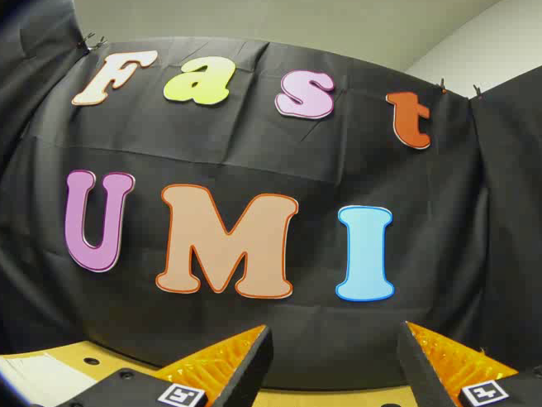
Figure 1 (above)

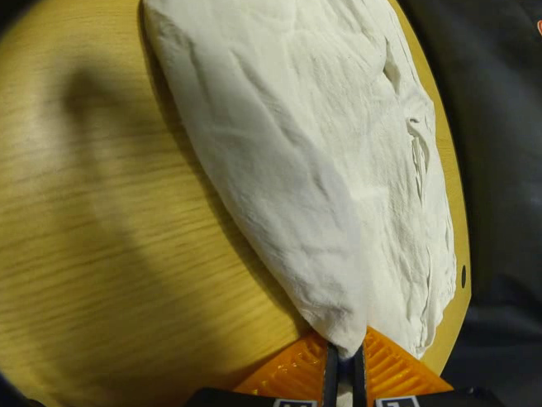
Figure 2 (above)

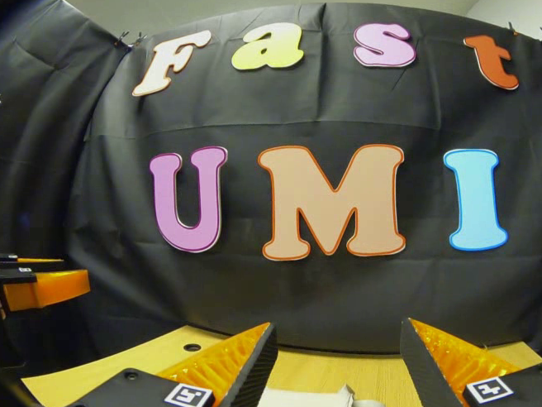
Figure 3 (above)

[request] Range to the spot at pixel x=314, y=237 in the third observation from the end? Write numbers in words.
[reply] seventy-four centimetres
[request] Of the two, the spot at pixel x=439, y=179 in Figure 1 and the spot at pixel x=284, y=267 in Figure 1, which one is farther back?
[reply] the spot at pixel x=439, y=179 in Figure 1
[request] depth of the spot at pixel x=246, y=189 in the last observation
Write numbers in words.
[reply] seventy centimetres
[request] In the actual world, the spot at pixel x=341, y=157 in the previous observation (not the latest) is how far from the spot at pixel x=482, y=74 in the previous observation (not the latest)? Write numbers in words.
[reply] sixty-four centimetres
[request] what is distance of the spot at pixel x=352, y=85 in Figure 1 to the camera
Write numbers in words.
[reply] ninety-nine centimetres
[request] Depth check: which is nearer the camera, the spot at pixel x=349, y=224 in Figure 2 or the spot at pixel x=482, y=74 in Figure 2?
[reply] the spot at pixel x=349, y=224 in Figure 2
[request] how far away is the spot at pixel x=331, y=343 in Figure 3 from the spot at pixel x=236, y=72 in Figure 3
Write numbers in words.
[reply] one hundred one centimetres
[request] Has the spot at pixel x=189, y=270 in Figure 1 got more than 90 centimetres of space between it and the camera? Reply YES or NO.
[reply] NO
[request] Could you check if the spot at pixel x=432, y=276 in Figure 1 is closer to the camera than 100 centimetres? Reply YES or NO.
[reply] YES
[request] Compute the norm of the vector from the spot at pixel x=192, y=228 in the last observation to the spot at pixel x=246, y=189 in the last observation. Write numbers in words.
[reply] twenty centimetres
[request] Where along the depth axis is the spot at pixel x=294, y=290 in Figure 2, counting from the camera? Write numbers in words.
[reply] eleven centimetres
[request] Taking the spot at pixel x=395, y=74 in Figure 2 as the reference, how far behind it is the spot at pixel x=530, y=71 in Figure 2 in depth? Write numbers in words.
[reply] thirteen centimetres
